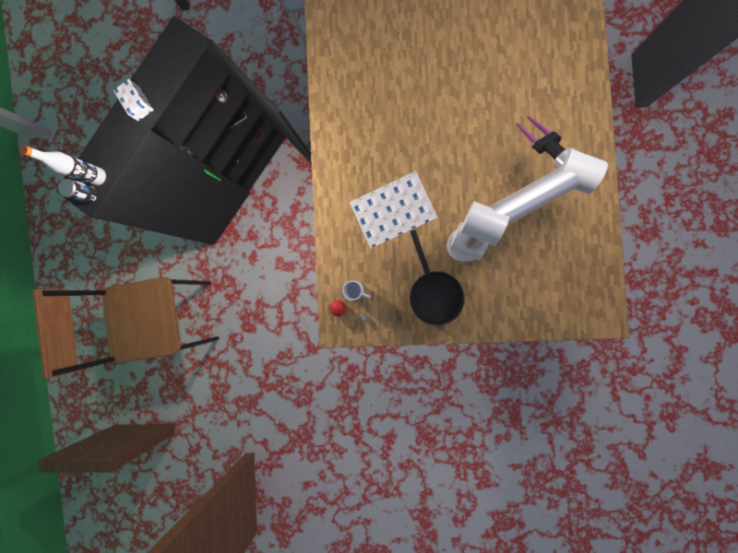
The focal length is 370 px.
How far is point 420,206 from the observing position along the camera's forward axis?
1.500 meters

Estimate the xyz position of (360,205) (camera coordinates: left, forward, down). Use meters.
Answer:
(0.036, 1.525, -0.290)

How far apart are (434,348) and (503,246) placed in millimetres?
1083

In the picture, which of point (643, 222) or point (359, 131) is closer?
point (359, 131)

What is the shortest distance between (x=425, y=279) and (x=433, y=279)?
0.095ft

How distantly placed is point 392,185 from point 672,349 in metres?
2.027

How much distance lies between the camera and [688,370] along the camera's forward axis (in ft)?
7.255

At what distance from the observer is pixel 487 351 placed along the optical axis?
2.334m

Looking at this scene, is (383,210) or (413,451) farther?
(413,451)

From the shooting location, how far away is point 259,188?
2526mm

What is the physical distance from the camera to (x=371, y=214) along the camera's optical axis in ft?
4.985

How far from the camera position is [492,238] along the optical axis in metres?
1.121

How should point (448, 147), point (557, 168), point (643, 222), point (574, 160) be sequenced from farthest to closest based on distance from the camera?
point (643, 222) → point (448, 147) → point (557, 168) → point (574, 160)

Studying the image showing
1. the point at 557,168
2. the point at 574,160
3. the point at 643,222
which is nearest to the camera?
the point at 574,160

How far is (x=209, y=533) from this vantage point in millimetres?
1891

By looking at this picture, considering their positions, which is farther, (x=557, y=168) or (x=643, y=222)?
(x=643, y=222)

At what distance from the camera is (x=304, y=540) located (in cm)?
241.0

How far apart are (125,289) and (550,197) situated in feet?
7.162

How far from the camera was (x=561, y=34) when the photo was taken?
1.467 metres

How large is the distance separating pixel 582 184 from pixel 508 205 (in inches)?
9.48

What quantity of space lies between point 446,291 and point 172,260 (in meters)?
2.005

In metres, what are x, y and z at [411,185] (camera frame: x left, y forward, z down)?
(-0.174, 1.506, -0.368)

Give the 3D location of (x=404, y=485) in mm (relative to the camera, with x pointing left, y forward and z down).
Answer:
(-225, 2358, 1326)
